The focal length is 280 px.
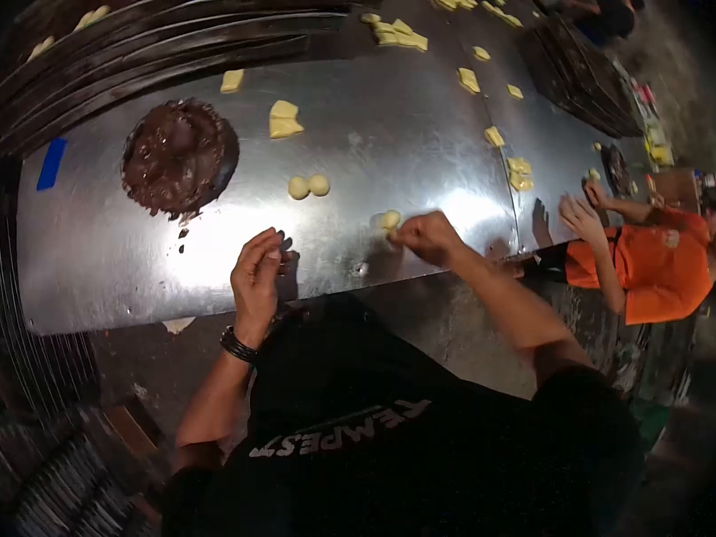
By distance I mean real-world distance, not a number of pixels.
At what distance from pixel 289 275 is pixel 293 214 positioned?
0.099 meters

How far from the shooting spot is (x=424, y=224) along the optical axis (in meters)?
0.383

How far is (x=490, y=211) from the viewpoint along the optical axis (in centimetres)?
53.6

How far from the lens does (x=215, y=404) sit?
28.1 centimetres

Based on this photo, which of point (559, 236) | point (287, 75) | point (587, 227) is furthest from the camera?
point (559, 236)

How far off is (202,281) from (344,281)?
23.7 centimetres

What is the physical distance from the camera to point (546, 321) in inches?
11.59

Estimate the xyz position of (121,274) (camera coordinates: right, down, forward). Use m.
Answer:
(-0.409, 0.013, 0.348)

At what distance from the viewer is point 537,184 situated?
22.80 inches

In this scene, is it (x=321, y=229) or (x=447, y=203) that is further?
(x=447, y=203)

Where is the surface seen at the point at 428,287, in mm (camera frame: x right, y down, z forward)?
(355, 95, 1363)

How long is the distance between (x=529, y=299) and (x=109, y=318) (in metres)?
0.683

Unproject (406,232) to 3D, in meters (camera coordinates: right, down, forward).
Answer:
(0.068, -0.050, 0.380)

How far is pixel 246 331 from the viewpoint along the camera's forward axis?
307 mm

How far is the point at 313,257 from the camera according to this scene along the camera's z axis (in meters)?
0.443

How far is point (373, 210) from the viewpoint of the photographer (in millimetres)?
465

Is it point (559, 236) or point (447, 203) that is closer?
point (447, 203)

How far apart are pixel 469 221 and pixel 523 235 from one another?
18.1 centimetres

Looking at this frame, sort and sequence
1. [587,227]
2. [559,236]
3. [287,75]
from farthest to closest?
[559,236] → [587,227] → [287,75]

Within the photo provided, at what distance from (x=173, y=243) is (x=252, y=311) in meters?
0.211

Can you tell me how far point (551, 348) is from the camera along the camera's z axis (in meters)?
0.287

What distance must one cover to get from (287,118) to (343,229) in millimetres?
218
